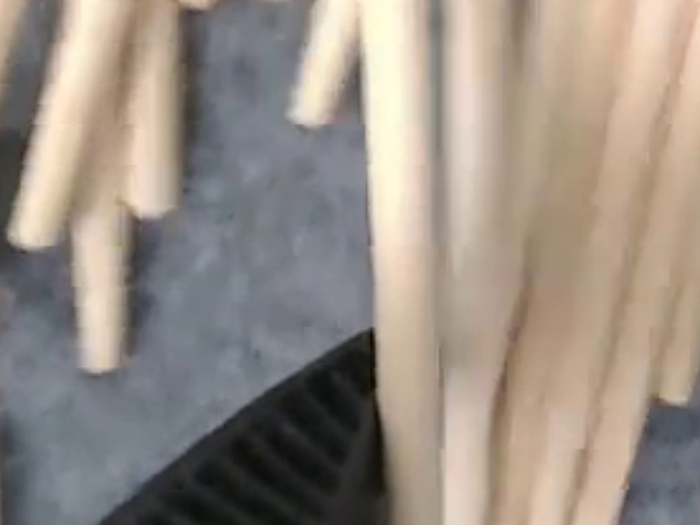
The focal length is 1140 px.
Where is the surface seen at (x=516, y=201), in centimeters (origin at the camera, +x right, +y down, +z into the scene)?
(1.8, -0.6, 12.2)

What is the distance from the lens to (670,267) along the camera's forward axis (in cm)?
12.6

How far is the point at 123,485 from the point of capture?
15.7 centimetres

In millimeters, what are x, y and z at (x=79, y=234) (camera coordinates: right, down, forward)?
(-29, -3, 133)

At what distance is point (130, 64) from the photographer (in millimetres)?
121

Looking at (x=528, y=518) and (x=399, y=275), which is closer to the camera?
(x=399, y=275)

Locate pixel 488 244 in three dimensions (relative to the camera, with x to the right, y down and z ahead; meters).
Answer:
(0.015, -0.002, 0.124)

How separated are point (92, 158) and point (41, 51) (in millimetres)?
13

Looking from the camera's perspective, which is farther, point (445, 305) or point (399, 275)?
point (445, 305)

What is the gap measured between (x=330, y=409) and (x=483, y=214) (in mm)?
26

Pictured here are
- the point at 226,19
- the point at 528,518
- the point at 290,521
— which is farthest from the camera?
the point at 528,518

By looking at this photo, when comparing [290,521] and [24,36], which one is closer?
[290,521]

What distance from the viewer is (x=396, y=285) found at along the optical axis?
10.8 centimetres

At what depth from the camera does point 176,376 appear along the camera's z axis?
147 millimetres

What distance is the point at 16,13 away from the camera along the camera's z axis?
0.12 metres

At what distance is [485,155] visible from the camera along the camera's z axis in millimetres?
118

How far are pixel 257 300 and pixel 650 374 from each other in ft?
0.16

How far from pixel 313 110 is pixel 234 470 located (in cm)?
3.8

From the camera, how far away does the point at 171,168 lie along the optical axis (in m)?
0.13

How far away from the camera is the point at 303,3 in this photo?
0.396 ft

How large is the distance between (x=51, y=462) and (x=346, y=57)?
7.0 cm

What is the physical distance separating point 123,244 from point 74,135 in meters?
0.02

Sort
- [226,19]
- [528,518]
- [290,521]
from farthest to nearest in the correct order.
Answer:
[528,518], [226,19], [290,521]
